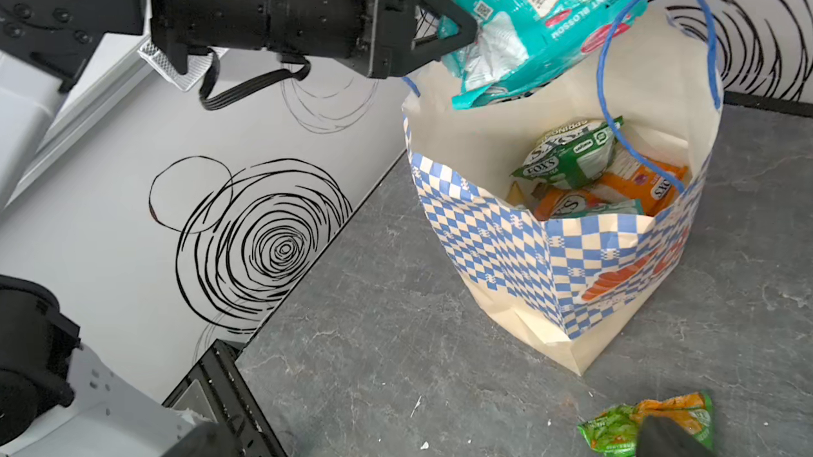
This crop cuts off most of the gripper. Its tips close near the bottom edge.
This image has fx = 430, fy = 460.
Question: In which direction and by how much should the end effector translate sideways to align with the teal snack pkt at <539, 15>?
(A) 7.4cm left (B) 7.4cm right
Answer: (B)

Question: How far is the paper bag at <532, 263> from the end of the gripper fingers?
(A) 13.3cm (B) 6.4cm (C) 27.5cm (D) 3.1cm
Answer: (C)

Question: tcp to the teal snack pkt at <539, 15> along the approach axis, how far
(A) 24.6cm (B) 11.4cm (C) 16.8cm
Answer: (A)

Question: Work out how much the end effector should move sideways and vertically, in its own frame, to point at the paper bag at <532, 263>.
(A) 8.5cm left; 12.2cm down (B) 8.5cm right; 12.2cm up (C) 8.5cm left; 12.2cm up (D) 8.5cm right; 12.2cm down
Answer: (D)

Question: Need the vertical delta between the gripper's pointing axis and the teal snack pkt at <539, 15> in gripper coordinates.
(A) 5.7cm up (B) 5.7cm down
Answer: (A)

